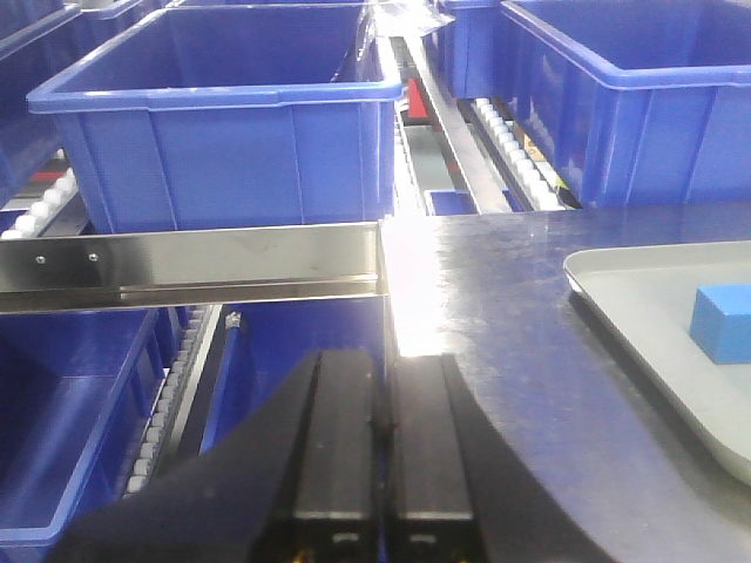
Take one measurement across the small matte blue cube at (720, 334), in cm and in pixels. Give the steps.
Real span ≈ 4.7 cm
Edge pixels: (720, 285), (720, 363)
Span in pixels = 363 - 285 = 78 px
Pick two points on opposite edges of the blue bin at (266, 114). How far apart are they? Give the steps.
Real span ≈ 31.8 cm
Edge pixels: (59, 124), (393, 108)
Span in pixels = √((393 - 59)² + (124 - 108)²) = 334 px
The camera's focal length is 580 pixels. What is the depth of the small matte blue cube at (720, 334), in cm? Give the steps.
Distance from the camera = focal length × real span / span in pixels = 580 × 4.7 / 78 = 34.9 cm
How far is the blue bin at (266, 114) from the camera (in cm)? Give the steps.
Distance from the camera = focal length × real span / span in pixels = 580 × 31.8 / 334 = 55.2 cm
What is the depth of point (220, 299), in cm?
66.6
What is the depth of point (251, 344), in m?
1.22
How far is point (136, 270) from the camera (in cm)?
64.6
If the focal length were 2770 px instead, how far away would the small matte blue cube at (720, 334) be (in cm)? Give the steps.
Distance from the camera = focal length × real span / span in pixels = 2770 × 4.7 / 78 = 166.9 cm
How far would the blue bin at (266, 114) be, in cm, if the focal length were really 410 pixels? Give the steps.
Distance from the camera = focal length × real span / span in pixels = 410 × 31.8 / 334 = 39.0 cm
